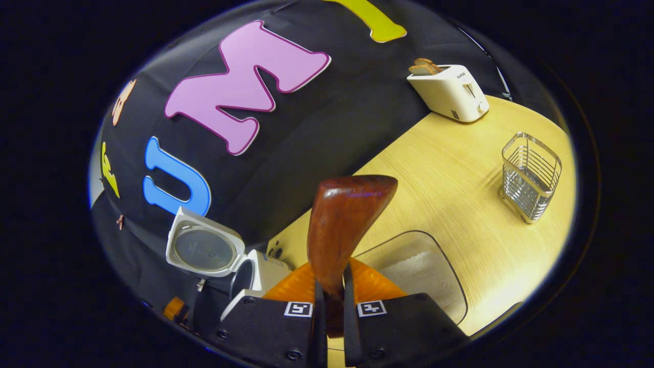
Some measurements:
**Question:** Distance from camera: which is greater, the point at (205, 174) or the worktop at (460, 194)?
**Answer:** point at (205, 174)

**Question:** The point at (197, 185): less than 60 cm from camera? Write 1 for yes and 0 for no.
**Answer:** 1

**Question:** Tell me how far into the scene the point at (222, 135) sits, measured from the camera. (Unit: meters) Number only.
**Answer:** 0.324

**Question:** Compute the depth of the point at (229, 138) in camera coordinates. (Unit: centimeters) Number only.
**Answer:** 33.7

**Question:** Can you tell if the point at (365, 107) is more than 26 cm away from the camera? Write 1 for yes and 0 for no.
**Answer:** 1

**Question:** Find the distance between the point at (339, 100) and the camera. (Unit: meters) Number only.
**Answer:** 0.363

